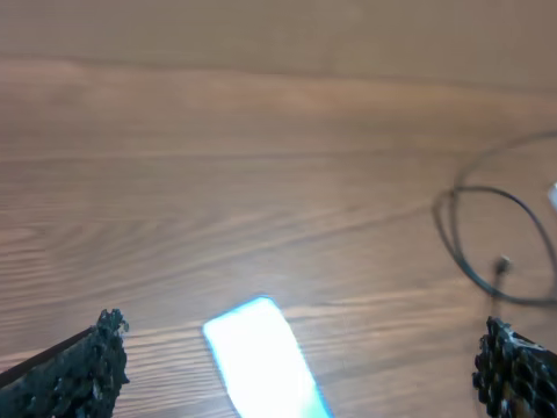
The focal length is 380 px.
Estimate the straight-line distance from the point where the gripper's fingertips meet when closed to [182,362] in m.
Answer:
0.30

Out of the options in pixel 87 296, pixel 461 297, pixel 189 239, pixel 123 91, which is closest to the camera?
pixel 87 296

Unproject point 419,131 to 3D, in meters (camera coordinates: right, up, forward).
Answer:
(0.232, 0.127, 0.605)

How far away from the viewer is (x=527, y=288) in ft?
1.61

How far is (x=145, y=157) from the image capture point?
472 mm

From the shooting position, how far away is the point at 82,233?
40.7 centimetres

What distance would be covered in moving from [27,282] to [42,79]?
0.27m

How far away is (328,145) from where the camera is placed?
54.6cm

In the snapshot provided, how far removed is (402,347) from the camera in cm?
41.2

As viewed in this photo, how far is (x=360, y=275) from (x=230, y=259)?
0.509 ft

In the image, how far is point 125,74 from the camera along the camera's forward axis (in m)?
0.53

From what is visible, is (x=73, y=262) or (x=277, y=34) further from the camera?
(x=277, y=34)

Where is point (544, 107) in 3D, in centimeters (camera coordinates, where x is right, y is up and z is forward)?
(54.7, 20.9, 73.0)

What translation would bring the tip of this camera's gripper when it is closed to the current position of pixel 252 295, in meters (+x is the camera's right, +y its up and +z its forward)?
(-0.034, -0.059, 0.314)

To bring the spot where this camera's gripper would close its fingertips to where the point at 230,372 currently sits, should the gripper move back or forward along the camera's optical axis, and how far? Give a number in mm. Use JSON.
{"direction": "forward", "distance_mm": 267}

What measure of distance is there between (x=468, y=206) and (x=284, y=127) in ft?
0.97

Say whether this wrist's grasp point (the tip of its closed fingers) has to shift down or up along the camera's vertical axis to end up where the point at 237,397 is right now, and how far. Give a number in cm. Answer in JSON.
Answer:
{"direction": "down", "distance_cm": 14.2}

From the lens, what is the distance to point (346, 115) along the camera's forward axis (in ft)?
1.92

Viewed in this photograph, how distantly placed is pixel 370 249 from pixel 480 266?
0.533 feet

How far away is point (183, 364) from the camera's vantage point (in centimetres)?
36.2

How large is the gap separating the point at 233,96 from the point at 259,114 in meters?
0.05

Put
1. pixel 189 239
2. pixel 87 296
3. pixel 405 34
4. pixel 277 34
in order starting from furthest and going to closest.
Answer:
pixel 405 34 → pixel 277 34 → pixel 189 239 → pixel 87 296

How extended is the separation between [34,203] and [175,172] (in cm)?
14.8

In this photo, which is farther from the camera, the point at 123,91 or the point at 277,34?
the point at 277,34

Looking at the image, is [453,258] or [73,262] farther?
[453,258]

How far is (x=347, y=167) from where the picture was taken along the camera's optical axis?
532 mm

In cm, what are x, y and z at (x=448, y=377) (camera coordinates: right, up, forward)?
(19.0, -18.9, 40.5)
